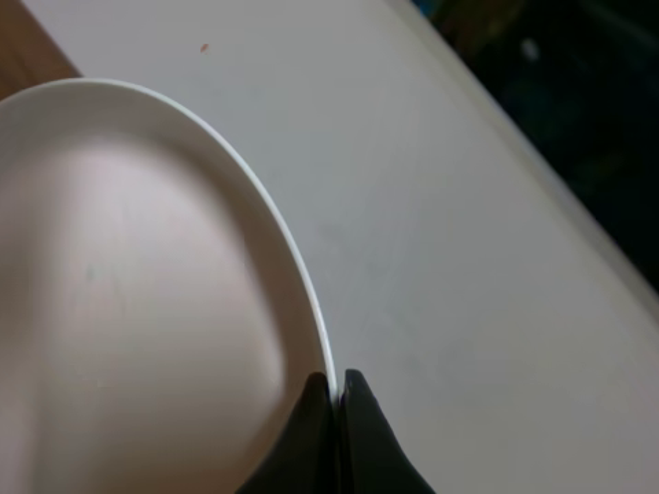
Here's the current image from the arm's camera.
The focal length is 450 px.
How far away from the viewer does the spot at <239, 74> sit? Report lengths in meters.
Around 0.538 meters.
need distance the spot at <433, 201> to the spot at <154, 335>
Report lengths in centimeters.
Around 43.2 centimeters.
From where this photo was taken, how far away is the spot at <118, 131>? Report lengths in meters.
Around 0.123 meters.
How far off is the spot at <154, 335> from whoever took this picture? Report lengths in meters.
Around 0.115 meters.
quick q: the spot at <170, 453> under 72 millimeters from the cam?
No.
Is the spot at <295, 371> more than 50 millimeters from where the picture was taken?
Yes.
